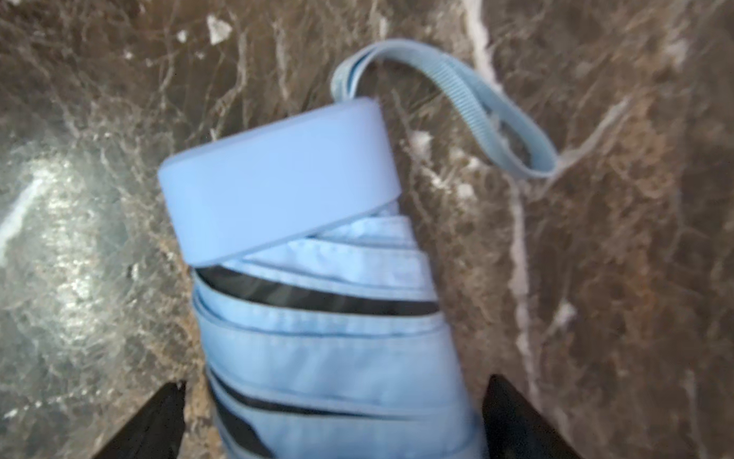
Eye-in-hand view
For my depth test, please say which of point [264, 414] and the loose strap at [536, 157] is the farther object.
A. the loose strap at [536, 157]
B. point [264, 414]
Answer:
A. the loose strap at [536, 157]
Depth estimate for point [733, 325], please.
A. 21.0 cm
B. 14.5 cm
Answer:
B. 14.5 cm
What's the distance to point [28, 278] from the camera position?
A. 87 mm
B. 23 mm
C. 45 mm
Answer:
A. 87 mm
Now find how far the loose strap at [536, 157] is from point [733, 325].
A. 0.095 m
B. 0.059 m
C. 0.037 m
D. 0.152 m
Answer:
A. 0.095 m
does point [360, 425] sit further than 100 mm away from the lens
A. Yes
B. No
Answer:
B. No
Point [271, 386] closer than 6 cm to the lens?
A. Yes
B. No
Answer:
B. No
